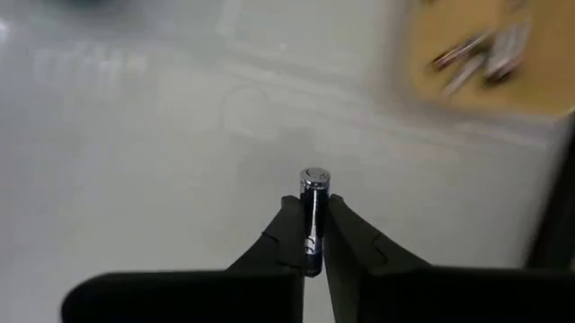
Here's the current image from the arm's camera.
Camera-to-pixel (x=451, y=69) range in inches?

8.7 in.

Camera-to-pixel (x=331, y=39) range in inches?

8.9 in.

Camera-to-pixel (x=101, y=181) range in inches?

9.6 in.

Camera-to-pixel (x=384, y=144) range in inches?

9.0 in.

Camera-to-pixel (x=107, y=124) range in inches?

9.4 in.

